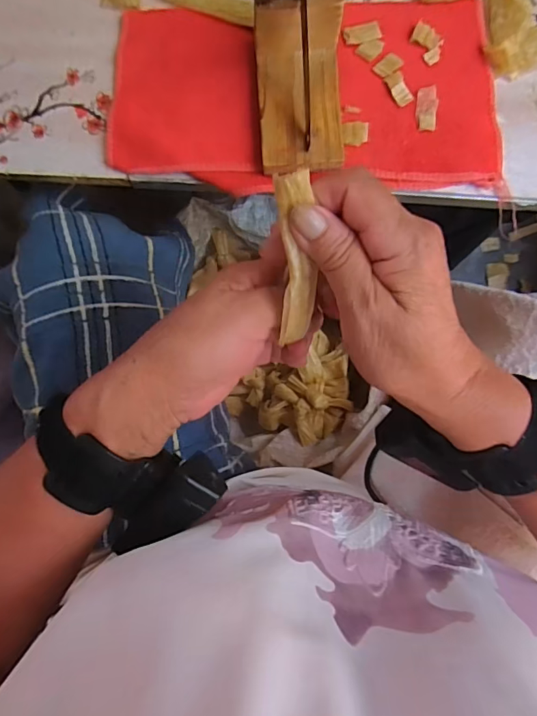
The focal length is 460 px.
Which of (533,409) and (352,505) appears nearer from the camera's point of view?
(533,409)

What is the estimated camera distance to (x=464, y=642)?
19.3 centimetres

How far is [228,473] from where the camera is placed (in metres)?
0.418

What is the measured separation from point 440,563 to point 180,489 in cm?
14.7

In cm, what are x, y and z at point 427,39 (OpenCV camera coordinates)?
(12.2, -24.4, 35.1)

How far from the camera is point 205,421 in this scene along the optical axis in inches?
17.32

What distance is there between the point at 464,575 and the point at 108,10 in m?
0.474

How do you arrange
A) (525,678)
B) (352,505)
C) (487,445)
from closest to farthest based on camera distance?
(525,678)
(487,445)
(352,505)

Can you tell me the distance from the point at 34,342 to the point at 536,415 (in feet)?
1.124

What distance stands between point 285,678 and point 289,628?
23 millimetres

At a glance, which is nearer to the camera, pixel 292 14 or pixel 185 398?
pixel 185 398

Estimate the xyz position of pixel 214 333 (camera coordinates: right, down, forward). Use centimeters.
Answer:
(-2.6, -1.2, 22.4)

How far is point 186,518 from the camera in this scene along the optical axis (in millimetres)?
257

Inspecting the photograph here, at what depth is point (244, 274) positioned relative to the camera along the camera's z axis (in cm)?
24.9

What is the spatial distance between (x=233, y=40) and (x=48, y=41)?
5.97 inches

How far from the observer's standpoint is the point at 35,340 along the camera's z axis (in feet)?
1.164

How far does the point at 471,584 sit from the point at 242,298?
0.605 feet

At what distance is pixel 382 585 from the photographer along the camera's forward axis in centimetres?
23.8

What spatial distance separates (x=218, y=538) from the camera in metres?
0.236

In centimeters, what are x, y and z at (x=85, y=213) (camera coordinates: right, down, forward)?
(-15.3, -12.1, 38.3)

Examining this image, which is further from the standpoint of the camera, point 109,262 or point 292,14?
point 109,262

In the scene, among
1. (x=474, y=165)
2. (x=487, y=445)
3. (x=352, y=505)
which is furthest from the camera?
(x=474, y=165)

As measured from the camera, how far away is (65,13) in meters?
0.373
